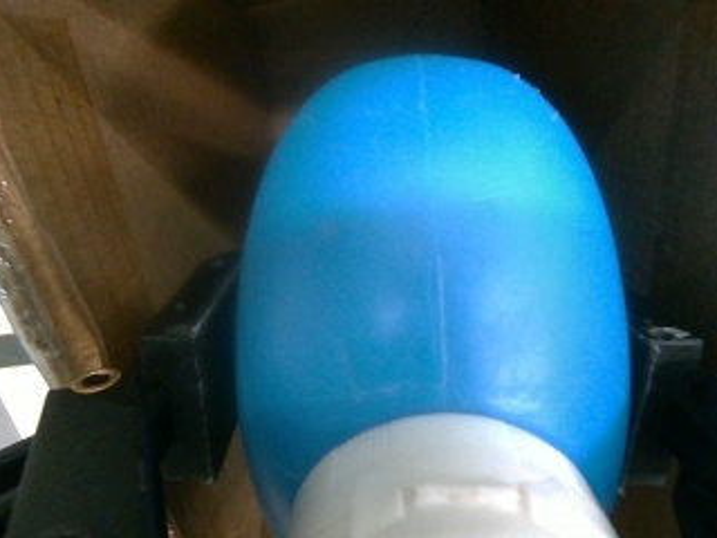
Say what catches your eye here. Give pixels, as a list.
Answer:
- white cap [444,483]
- blue bottle [426,281]

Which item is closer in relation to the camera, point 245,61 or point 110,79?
point 110,79

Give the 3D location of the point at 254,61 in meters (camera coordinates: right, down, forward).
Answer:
(-0.039, -0.078, 0.182)

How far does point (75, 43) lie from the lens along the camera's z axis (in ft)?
0.240

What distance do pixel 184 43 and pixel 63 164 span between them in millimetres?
62

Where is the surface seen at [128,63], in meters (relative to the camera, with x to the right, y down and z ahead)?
(-0.043, -0.038, 0.089)

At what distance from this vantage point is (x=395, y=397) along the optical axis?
6.5 cm

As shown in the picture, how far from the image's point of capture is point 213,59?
5.46 inches

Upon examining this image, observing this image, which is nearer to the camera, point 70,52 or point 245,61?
point 70,52

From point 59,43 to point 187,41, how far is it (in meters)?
0.055

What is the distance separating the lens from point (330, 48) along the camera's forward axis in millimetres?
194

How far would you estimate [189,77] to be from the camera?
0.119 meters

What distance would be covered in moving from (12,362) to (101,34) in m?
0.272

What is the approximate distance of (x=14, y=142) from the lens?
0.197ft

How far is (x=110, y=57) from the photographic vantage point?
8.3cm

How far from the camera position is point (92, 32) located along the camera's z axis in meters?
0.078

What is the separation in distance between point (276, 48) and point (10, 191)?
15.6cm
